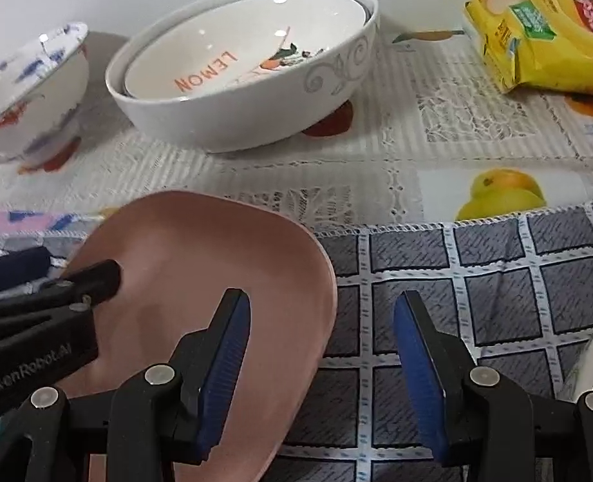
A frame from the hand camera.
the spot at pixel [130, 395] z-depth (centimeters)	7.1
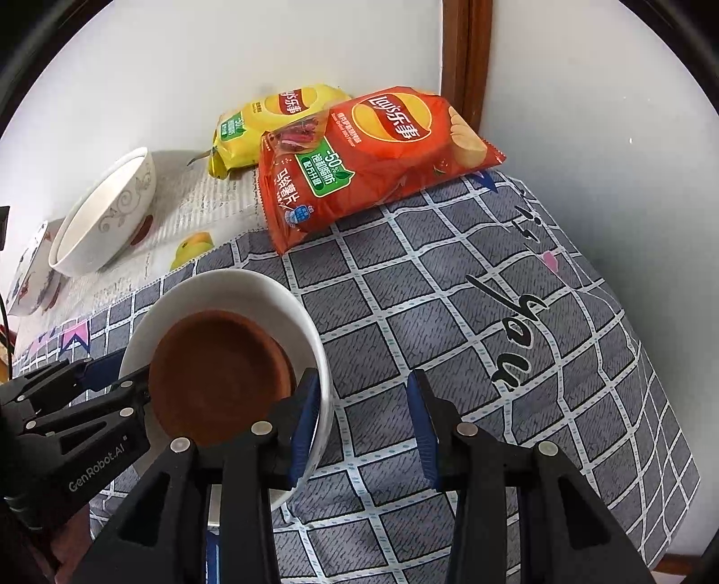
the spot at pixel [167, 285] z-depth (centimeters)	19.4
